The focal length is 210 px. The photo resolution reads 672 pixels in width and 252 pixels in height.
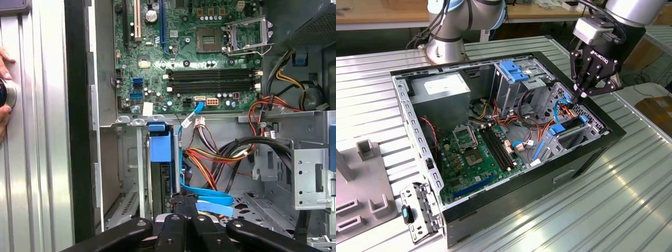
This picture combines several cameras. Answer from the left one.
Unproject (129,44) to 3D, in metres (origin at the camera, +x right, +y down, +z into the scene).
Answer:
(-0.066, -0.145, 0.356)

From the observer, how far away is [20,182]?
0.382m

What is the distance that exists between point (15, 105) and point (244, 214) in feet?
1.420

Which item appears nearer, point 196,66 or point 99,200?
point 99,200

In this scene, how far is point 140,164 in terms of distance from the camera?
219 mm

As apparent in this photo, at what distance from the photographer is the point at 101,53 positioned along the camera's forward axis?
11.70 inches

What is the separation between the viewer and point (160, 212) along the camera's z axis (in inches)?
8.66

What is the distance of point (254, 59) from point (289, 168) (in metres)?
0.196

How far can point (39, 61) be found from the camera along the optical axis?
0.379 metres

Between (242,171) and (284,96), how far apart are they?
6.00 inches

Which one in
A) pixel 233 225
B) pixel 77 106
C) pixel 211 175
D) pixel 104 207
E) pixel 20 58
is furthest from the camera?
pixel 20 58

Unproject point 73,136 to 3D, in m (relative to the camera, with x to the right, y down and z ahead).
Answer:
(-0.091, 0.007, 0.200)

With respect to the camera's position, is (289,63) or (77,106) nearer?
(77,106)

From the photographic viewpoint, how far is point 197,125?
34.6 centimetres

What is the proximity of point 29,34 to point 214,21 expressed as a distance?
33.6cm

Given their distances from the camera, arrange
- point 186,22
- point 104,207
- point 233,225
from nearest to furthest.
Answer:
1. point 233,225
2. point 104,207
3. point 186,22

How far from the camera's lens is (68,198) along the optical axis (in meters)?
0.382

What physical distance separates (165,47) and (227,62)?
4.28 inches

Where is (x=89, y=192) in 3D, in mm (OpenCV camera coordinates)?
(-76, 62, 201)

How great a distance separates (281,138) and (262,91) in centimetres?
10.0

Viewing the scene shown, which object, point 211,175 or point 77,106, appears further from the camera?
point 211,175

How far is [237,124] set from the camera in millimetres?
364

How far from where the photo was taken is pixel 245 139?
0.305m
